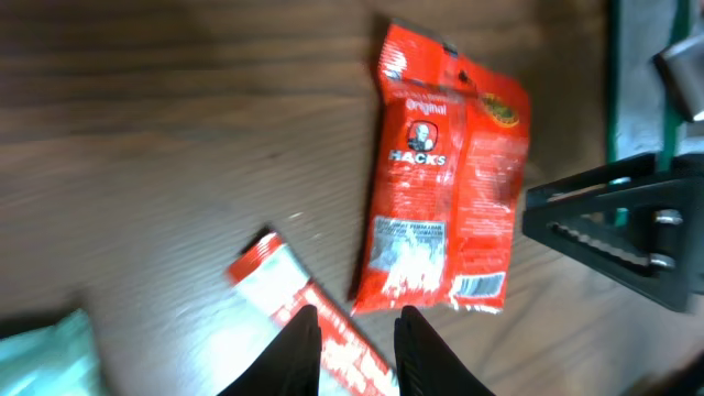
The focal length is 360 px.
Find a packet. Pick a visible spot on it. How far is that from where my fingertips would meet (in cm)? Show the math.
Where the fingertips would meet: pixel (351, 324), depth: about 9.5 cm
Packet: pixel (453, 147), depth: about 20.3 cm
Forward = object depth - fingertip depth = 20.3 - 9.5 = 10.8 cm
Right of the fingertips: about 5.7 cm
Down from the fingertips: about -6.2 cm
Distance = sqrt(forward^2 + right^2 + down^2) = sqrt(10.8^2 + 5.7^2 + (-6.2)^2) = 13.7 cm
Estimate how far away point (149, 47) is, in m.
0.17
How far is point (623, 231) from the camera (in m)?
0.18
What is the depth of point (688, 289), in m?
0.16
